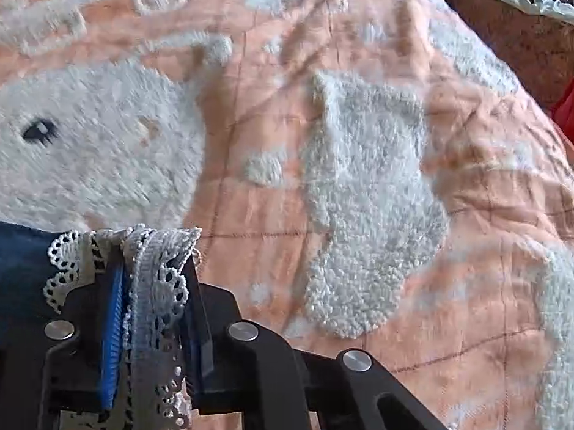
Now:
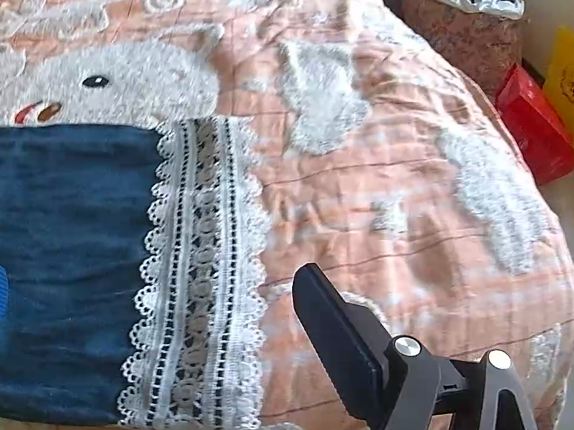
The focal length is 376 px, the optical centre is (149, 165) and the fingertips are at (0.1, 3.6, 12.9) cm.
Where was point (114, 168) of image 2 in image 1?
out of view
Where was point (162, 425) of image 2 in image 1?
out of view
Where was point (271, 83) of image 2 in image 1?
[289, 167]
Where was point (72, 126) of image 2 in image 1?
out of view
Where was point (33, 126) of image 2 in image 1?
out of view
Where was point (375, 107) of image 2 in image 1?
[456, 220]
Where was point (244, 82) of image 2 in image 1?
[244, 161]
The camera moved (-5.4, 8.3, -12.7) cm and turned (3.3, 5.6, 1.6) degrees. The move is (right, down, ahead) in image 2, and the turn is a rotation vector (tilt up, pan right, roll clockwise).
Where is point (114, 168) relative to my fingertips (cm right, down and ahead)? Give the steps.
Same point in image 1: out of view, so can't triangulate
Estimated depth ≈ 26.0 cm
Right of the camera = (x − centre x) × depth / focal length = (114 − 149) × 26.0 / 376 = -2.4 cm
Down from the camera = (y − centre y) × depth / focal length = (168 − 165) × 26.0 / 376 = 0.2 cm
Offset = (right, down, depth) − fingertips = (-2.4, 0.2, 26.0) − (0.1, 3.6, 12.9) = (-2.5, -3.4, 13.1) cm
Would closing now pinch that exact spot? no
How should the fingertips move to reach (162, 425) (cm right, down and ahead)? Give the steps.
Same point in image 1: out of view, so can't triangulate
Estimated depth ≈ 14.3 cm
Right of the camera ≈ 0.6 cm
Down from the camera ≈ 12.0 cm
Offset = (right, down, depth) − fingertips = (0.6, 12.0, 14.3) − (0.1, 3.6, 12.9) = (0.5, 8.4, 1.4) cm
Would closing now pinch that exact spot? no
